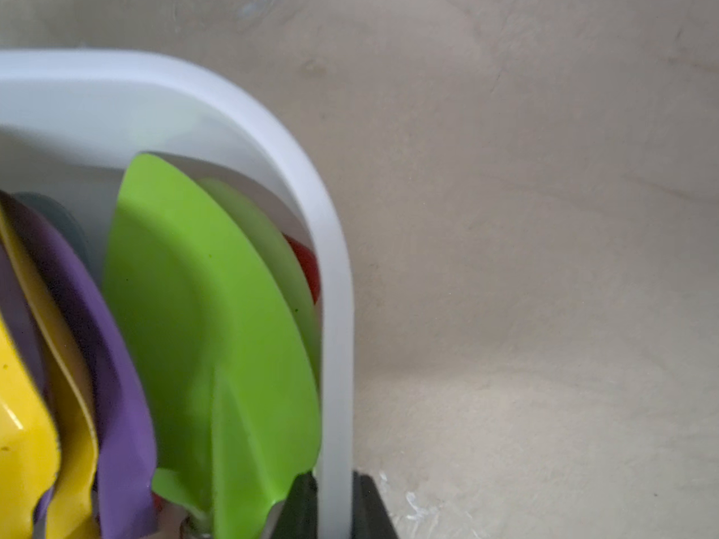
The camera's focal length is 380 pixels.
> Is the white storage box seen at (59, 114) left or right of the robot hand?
Left
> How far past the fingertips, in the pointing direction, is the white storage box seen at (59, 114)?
4.4 centimeters
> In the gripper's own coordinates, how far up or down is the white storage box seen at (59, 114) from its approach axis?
8.0 centimeters up
